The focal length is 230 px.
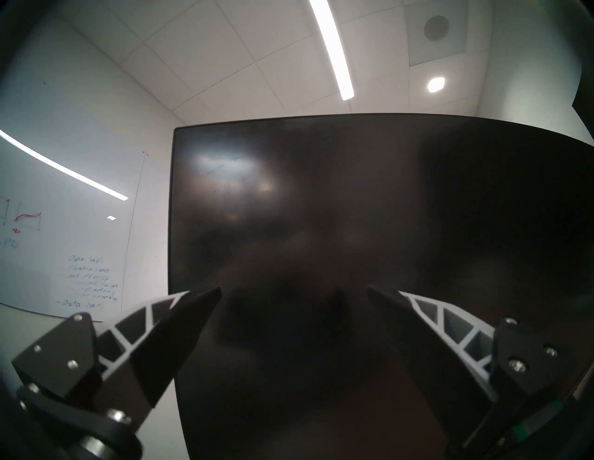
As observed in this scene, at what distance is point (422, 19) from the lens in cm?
136.0

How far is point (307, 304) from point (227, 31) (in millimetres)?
1975

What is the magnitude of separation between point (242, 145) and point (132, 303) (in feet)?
4.905

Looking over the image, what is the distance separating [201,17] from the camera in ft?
4.129

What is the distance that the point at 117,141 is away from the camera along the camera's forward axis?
1.361 meters

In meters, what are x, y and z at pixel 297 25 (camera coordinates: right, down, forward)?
(0.016, -1.459, 1.418)

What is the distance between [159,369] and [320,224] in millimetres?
124

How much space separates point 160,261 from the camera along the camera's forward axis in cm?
151.2

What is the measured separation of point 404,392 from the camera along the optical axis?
13.2 cm

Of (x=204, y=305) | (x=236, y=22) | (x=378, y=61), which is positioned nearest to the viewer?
(x=204, y=305)

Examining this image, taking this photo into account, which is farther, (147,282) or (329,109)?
(329,109)

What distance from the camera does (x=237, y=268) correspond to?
15.1 centimetres

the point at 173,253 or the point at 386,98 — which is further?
the point at 386,98

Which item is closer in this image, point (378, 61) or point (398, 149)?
point (398, 149)

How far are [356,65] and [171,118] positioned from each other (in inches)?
67.50

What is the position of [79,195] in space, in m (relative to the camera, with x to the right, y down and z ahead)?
(-1.213, -0.185, 1.066)

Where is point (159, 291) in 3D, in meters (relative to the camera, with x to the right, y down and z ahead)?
(-0.916, 0.424, 1.432)

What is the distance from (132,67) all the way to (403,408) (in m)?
2.366

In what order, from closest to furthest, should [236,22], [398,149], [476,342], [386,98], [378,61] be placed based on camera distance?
[476,342] < [398,149] < [236,22] < [378,61] < [386,98]

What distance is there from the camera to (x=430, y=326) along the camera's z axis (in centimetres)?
6.6

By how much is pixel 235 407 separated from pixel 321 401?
54mm

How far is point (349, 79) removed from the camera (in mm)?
1769

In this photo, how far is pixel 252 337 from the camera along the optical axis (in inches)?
5.54
